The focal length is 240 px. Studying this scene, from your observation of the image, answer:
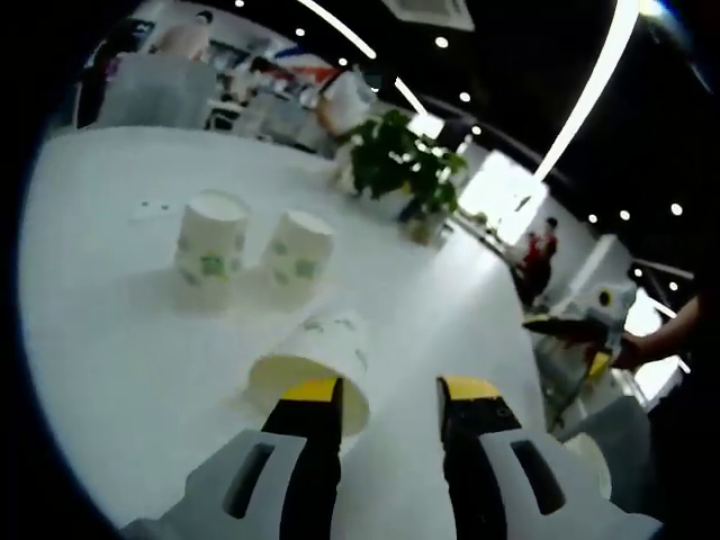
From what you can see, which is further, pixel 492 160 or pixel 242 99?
pixel 492 160

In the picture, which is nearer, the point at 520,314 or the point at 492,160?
the point at 520,314

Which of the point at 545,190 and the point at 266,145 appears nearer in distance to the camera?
the point at 266,145

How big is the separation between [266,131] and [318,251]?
2193mm

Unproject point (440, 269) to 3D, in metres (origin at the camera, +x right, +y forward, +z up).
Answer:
(0.137, 0.593, 0.018)

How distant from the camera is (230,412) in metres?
0.11

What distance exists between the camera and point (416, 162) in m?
0.55

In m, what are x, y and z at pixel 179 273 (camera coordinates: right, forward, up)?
(-0.160, 0.135, 0.002)

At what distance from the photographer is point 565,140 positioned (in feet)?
6.76

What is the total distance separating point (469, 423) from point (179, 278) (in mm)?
209

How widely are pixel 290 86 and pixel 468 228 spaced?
3.74 m

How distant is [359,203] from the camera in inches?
27.46

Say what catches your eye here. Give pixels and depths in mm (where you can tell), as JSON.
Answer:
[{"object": "potted plant", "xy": [399, 163], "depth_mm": 546}, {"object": "white round table", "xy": [124, 360]}]

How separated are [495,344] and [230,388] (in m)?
0.42

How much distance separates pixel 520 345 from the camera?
47.8 cm

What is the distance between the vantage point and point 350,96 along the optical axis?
3.427ft

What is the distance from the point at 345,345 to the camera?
117 mm

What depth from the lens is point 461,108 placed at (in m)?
3.96
